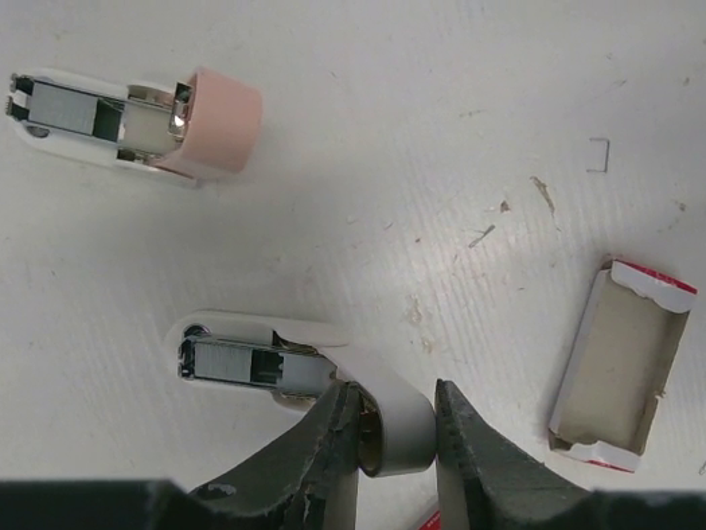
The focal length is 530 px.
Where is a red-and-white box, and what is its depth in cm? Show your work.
Position in the image: (632, 323)
Edge pixels: (588, 462), (650, 270)
Apparent size = sqrt((650 - 588)^2 + (462 - 270)^2) = 202 px
True size ≈ 7.8 cm
Distance = focal length * true size / apparent size = 530 * 7.8 / 202 = 20.5 cm
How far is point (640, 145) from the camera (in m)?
0.203
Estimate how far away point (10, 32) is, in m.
0.177
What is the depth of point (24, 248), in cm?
18.6
